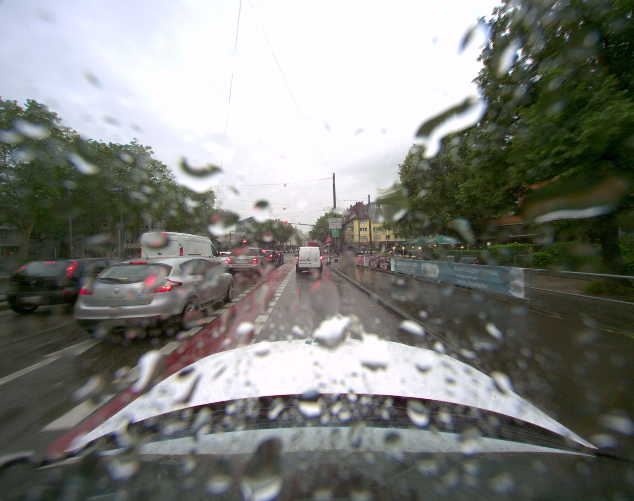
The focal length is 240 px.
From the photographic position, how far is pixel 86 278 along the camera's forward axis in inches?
150

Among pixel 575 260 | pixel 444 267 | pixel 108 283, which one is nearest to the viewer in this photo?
pixel 108 283

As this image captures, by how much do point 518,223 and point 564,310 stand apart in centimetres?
2603

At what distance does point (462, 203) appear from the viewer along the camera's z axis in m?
11.3

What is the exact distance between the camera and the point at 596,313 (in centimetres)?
784

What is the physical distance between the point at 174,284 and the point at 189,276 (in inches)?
11.5

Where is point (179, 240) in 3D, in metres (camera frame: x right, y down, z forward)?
(-6.73, -0.40, 11.25)

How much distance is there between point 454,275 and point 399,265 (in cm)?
450

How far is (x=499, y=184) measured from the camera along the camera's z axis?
10811mm

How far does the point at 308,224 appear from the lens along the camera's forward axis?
32.6 metres

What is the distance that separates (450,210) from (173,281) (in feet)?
109

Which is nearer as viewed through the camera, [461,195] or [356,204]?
[461,195]

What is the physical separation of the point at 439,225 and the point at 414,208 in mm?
4251

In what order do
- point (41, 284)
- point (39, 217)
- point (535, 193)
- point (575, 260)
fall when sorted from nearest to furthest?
point (41, 284) → point (535, 193) → point (575, 260) → point (39, 217)

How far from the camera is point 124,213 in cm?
3648

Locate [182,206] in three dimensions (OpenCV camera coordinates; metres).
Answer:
(-34.68, -10.42, 59.12)

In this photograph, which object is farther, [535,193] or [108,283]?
[535,193]

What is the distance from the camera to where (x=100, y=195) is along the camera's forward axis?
1595 inches

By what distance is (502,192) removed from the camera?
33.4ft

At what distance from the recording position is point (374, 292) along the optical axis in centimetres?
797

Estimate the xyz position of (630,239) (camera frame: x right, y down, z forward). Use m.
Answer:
(24.98, -0.77, 19.15)

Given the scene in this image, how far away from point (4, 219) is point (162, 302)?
4262cm

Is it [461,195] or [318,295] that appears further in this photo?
[318,295]
